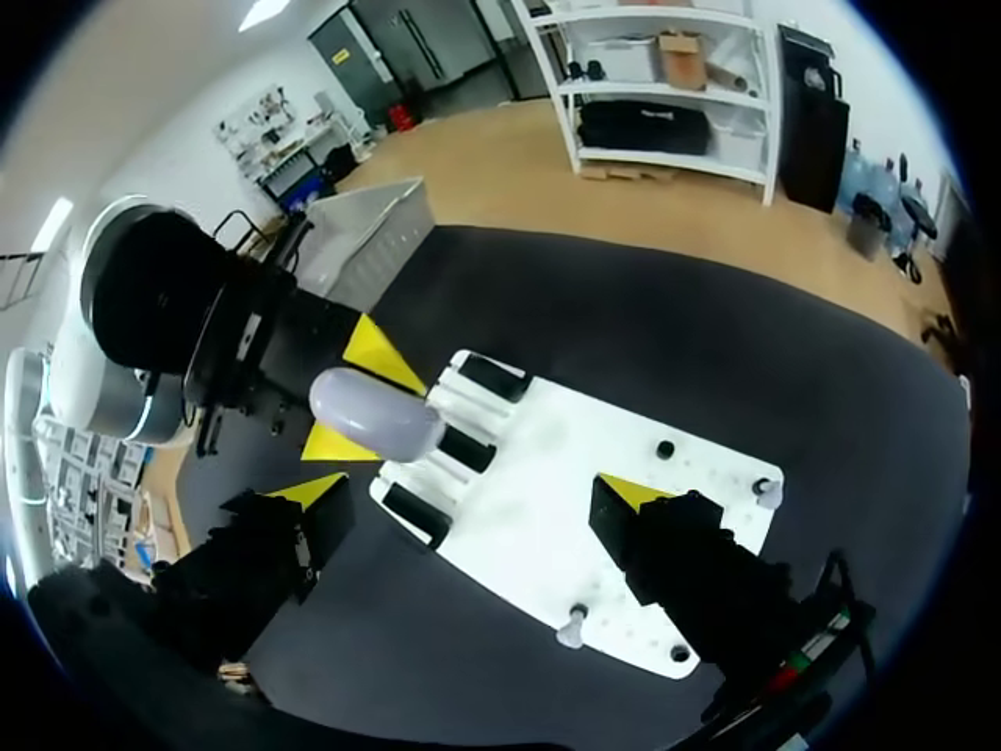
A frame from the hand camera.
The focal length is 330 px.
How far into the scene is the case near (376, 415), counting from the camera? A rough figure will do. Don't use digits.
Eleven centimetres.
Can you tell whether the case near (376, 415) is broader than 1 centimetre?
Yes.
